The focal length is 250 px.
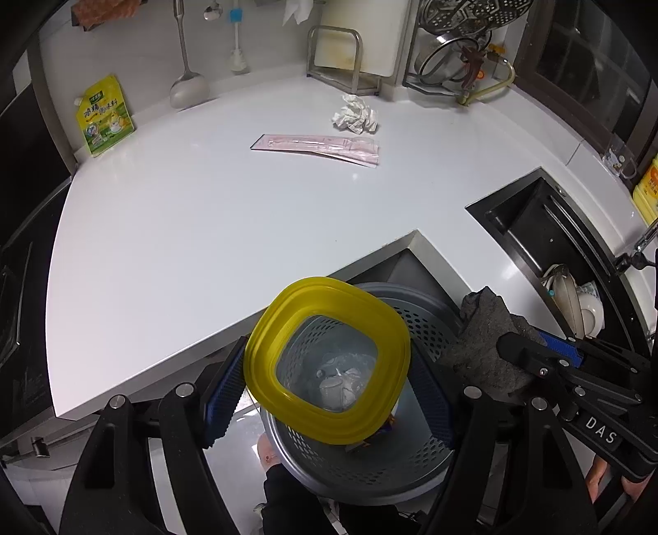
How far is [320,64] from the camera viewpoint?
0.487m

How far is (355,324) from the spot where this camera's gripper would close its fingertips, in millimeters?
17

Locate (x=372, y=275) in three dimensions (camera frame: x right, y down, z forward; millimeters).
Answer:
(55, 0, 323)

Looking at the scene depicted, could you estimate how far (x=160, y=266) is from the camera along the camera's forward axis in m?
0.221

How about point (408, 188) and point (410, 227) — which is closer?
point (410, 227)

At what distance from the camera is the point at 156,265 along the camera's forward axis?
22.1 centimetres

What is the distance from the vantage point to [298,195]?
28.1cm

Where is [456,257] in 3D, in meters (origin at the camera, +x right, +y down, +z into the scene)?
(0.141, -0.021, 0.255)

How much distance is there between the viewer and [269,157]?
12.53 inches

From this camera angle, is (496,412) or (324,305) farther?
(324,305)

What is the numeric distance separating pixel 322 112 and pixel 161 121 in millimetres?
379

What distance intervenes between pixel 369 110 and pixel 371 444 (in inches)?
22.77

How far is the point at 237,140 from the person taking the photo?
34.2 centimetres

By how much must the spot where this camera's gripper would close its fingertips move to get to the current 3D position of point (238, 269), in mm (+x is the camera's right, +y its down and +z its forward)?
(-86, -41, 97)

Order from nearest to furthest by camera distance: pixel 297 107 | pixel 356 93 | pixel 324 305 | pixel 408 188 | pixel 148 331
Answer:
pixel 324 305, pixel 148 331, pixel 408 188, pixel 297 107, pixel 356 93

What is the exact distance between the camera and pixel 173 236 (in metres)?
0.241

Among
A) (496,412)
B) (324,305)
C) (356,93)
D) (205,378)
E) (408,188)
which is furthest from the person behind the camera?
(356,93)

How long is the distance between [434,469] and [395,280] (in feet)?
0.850

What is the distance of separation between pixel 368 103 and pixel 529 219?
0.492 m

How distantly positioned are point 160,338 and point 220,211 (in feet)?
0.504

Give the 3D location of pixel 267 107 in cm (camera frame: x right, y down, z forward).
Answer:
(-12.6, -33.8, 41.5)

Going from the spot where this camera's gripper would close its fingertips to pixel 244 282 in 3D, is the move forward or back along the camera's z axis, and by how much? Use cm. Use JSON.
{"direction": "forward", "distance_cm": 9.0}

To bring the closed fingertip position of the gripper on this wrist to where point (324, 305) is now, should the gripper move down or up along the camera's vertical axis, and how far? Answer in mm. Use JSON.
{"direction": "up", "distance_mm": 20}

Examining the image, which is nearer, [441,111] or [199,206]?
[199,206]

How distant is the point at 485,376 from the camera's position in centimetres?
12.6

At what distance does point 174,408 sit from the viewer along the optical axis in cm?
6.1

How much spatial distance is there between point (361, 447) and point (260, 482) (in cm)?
66.5
